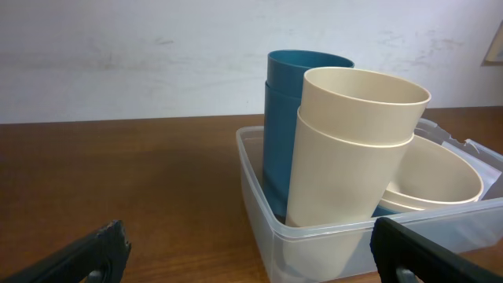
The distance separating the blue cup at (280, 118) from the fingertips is 7.6 inches.
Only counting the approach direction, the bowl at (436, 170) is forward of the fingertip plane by 8.6 inches.
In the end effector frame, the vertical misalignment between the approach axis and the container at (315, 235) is 3.5 inches down.
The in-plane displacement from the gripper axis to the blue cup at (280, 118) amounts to 1.2 inches right and 1.0 inches down.
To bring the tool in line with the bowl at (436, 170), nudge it right.
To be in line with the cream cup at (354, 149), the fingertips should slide 2.9 inches right.
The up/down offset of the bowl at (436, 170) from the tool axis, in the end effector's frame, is 4.4 inches down.
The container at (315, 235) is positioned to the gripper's right.
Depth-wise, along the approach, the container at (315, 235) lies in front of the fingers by 3.3 inches.
